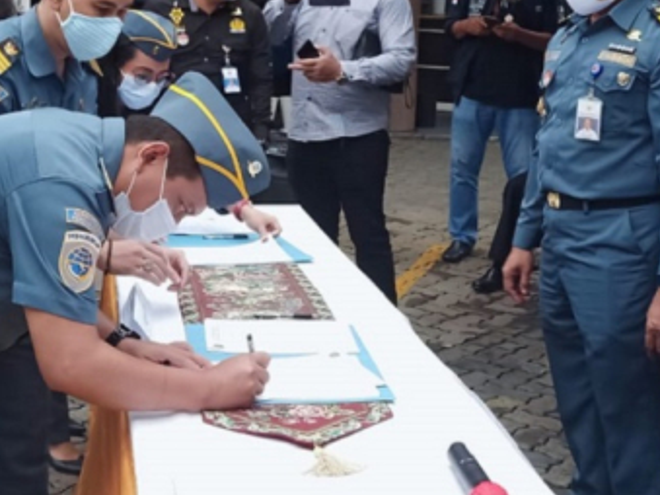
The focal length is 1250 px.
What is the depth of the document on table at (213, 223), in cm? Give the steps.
Opposite edges: (176, 229), (253, 232)
True span ≈ 24.8 cm
Span in the image = √((253 − 176)² + (232 − 229)²) = 77 px
Depth = focal length × true span / span in the image = 1250 × 24.8 / 77 = 402.6 cm
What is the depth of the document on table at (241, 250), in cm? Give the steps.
Opposite edges: (184, 254), (283, 250)
True span ≈ 28.3 cm
Span in the image = √((283 − 184)² + (254 − 250)²) = 99 px
Depth = focal length × true span / span in the image = 1250 × 28.3 / 99 = 357.3 cm
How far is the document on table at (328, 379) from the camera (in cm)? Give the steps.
Opposite edges: (266, 383), (384, 383)
True span ≈ 23.3 cm
Span in the image = 384 − 266 = 118 px
Depth = focal length × true span / span in the image = 1250 × 23.3 / 118 = 246.8 cm
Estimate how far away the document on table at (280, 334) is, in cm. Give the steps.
Opposite edges: (205, 336), (355, 337)
True span ≈ 33.0 cm
Span in the image = √((355 − 205)² + (337 − 336)²) = 150 px
Depth = focal length × true span / span in the image = 1250 × 33.0 / 150 = 275.0 cm
